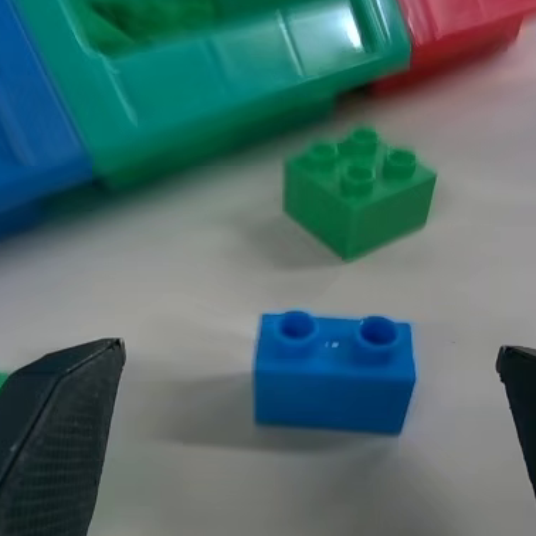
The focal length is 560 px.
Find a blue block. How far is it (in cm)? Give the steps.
Pixel: (328, 373)
Edges: (254, 365), (415, 377)
Span in pixels = sqrt((415 - 254)**2 + (377 - 365)**2) = 161 px
Actual span ~ 3.1 cm
Depth = focal length * actual span / span in pixels = 560 * 3.1 / 161 = 10.8 cm
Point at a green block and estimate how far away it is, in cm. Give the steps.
Pixel: (356, 190)
Edges: (294, 219), (418, 162)
Span in pixels = sqrt((418 - 294)**2 + (219 - 162)**2) = 136 px
Actual span ~ 4.0 cm
Depth = focal length * actual span / span in pixels = 560 * 4.0 / 136 = 16.5 cm
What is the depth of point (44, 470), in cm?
6.8
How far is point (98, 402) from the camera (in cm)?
9.1
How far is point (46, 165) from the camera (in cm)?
13.7
